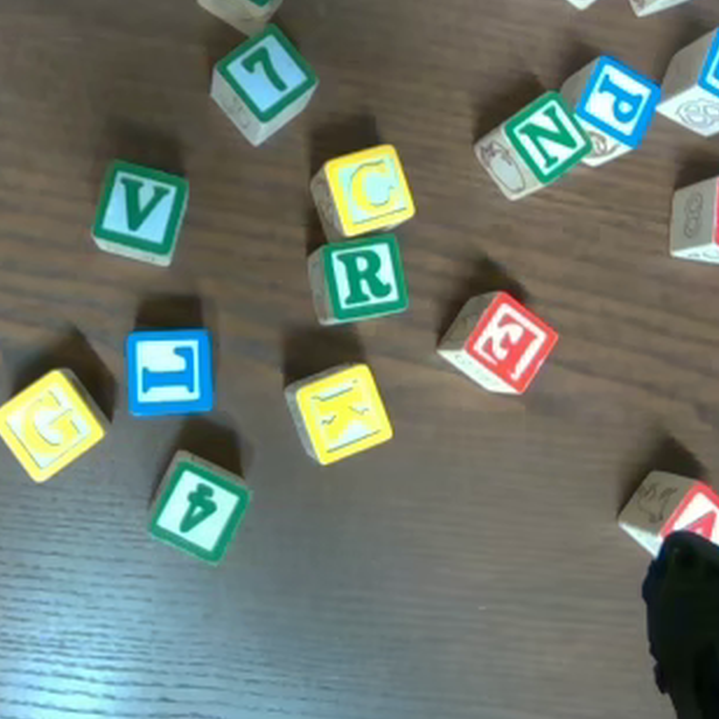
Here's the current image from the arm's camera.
**Let's figure out how wide the cube at (47, 421) is. Answer in cm.**
3.3 cm

**At what distance from the camera does the cube at (47, 421) appear? Answer in cm.**
27.1 cm

